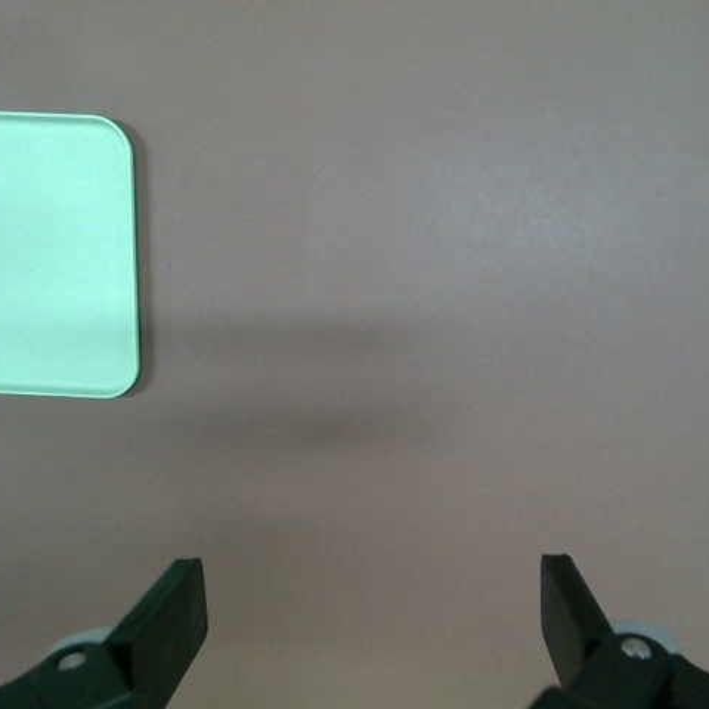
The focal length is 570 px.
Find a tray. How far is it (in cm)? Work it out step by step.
Location: (34, 188)
Edge pixels: (36, 114), (36, 393)
Apparent span = 393 − 114 = 279 px
Real span ≈ 26.6 cm
Distance = focal length × real span / apparent span = 570 × 26.6 / 279 = 54.3 cm
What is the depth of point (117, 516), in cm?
59.0
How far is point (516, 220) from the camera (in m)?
0.530
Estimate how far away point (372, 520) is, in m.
0.581
